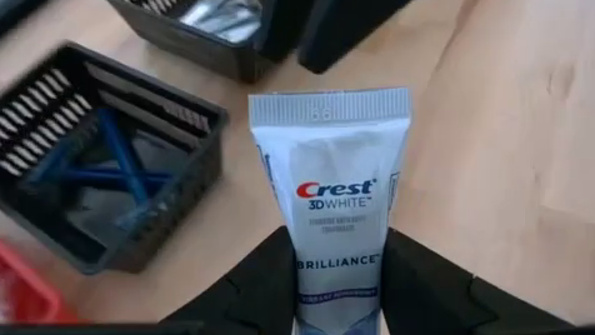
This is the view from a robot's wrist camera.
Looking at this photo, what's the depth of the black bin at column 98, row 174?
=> 273 mm
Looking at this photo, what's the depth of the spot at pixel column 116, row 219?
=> 262 mm
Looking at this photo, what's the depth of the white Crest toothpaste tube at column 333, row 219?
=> 90 mm
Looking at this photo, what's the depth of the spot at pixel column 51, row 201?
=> 272 mm
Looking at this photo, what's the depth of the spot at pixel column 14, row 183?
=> 280 mm
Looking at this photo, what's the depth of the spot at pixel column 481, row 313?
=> 61 mm
